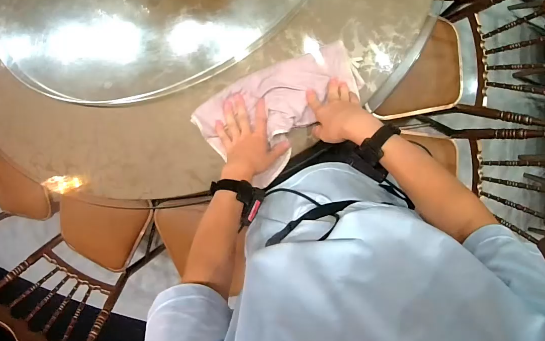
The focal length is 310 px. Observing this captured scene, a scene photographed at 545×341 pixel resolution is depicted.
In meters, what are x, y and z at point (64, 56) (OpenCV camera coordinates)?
(-0.454, -0.238, 0.533)

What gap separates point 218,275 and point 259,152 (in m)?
0.228

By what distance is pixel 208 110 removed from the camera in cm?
56.8

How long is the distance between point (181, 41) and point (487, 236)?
0.595m

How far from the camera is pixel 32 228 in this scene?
1.279 metres

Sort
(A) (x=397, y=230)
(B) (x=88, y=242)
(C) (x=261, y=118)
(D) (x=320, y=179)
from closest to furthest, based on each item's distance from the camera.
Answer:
(A) (x=397, y=230) → (D) (x=320, y=179) → (C) (x=261, y=118) → (B) (x=88, y=242)

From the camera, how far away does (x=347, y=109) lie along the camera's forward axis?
17.92 inches

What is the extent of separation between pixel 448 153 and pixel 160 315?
0.968m

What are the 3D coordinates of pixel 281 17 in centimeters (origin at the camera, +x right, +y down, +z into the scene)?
(1.9, -29.6, 54.9)

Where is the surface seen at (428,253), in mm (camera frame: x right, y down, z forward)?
(160, 88, 282)

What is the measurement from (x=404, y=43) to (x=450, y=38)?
46.0 cm

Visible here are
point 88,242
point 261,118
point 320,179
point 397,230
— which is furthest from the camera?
point 88,242

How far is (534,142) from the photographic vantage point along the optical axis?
1435mm

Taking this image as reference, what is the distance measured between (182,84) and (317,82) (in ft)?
0.861

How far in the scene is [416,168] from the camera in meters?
0.376

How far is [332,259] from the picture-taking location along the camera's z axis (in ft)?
1.105

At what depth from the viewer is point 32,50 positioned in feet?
1.698

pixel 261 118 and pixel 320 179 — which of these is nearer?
pixel 320 179

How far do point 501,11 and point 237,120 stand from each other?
171.0 cm

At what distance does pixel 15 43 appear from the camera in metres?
0.507

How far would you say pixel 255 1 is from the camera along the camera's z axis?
540 mm

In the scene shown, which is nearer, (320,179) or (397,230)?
(397,230)
